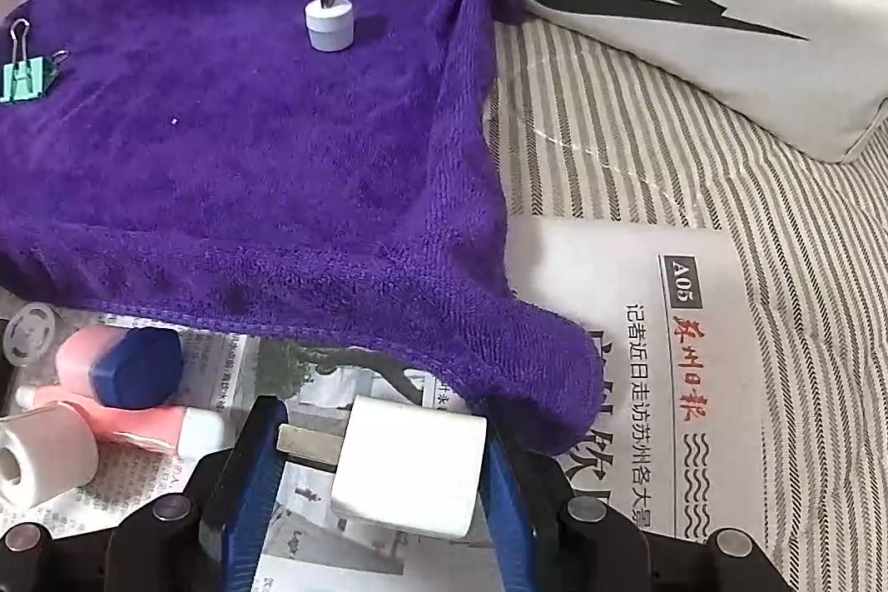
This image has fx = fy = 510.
Operator: Tell which is farther away: the newspaper or the clip.
Robot: The clip is deeper.
Operator: the white plug charger how wide
Robot: 2.9 cm, roughly.
Operator: What is the true 3D distance from the newspaper at [620, 462] to the blue cap at [129, 380]?
Robot: My estimate is 14.8 cm.
Operator: Of the blue cap and the white roll, which is a longer way from the camera?
Robot: The farther one is the blue cap.
